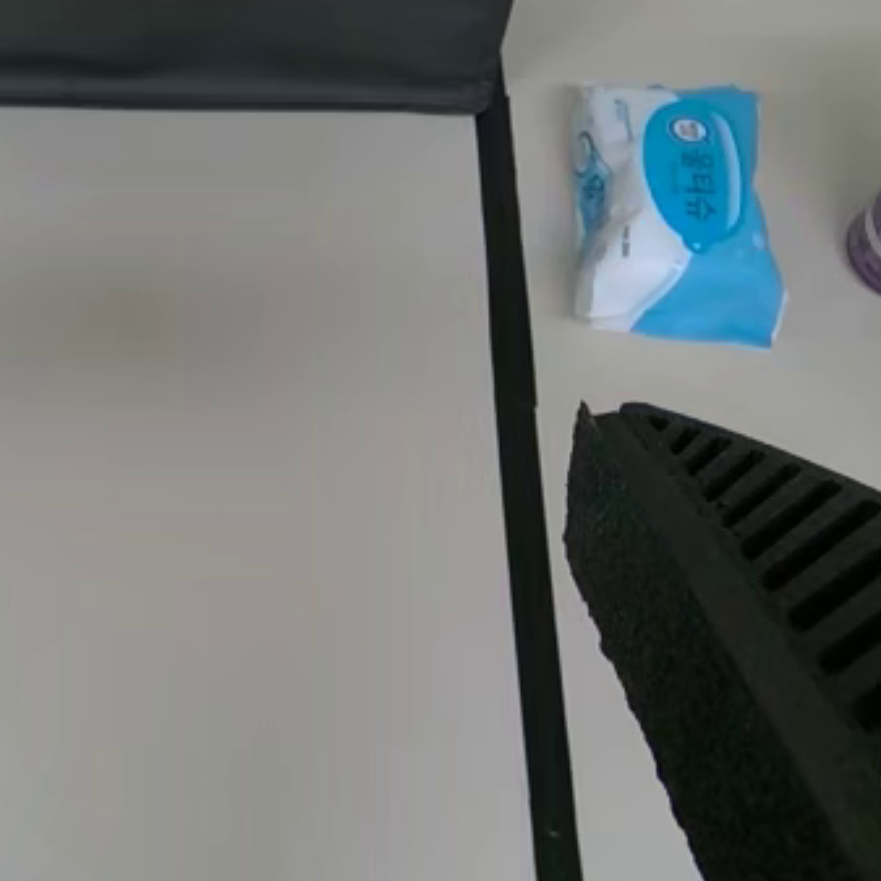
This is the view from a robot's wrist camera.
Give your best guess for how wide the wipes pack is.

I'd estimate 8.2 cm.

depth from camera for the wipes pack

Around 44.8 cm.

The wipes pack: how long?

Somewhere around 11.8 cm.

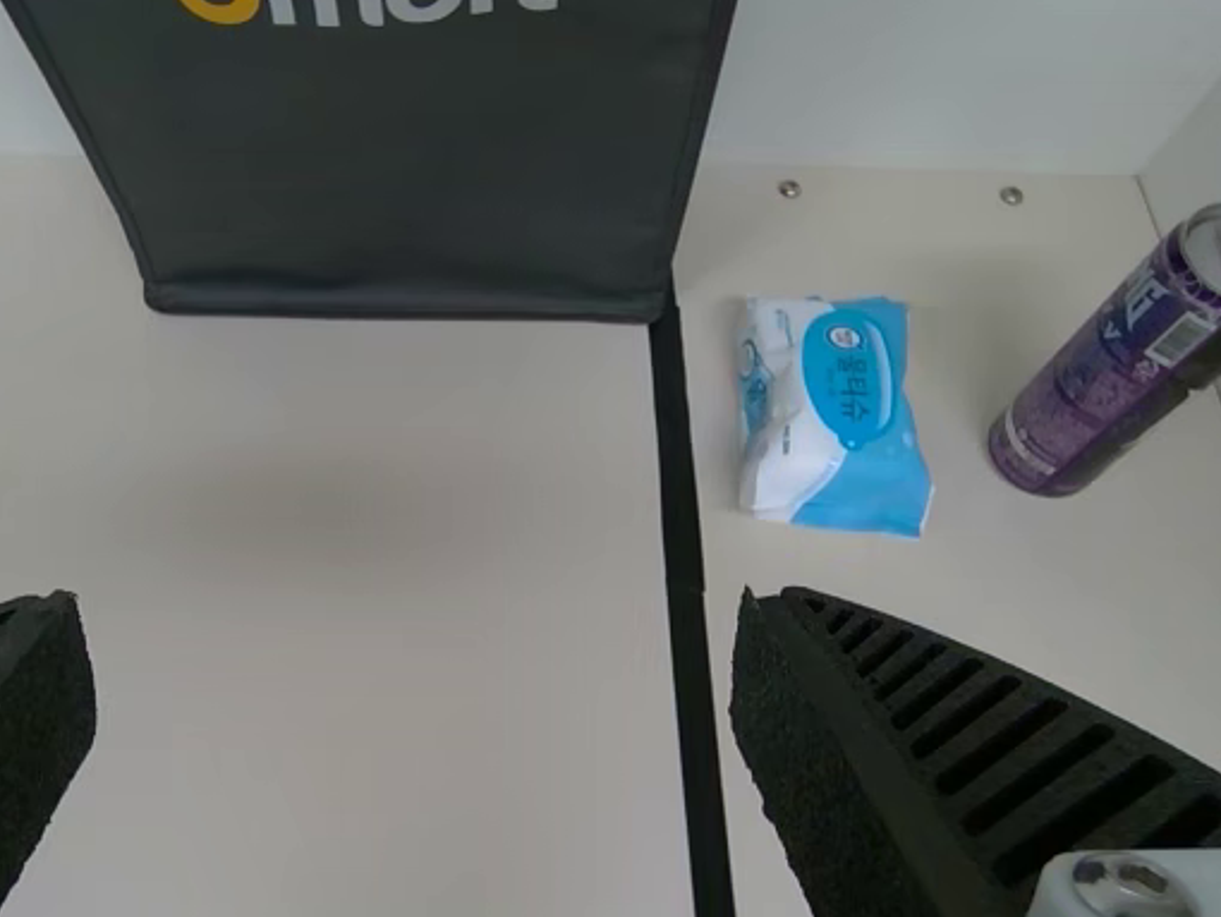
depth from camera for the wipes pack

Around 44.8 cm.

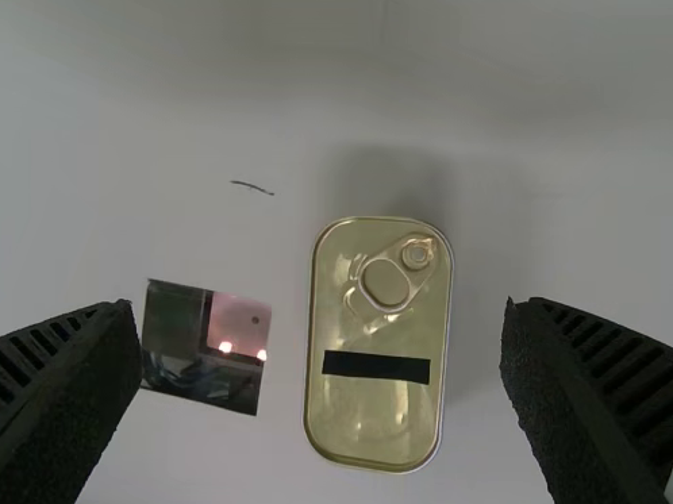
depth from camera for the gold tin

Around 20.1 cm.

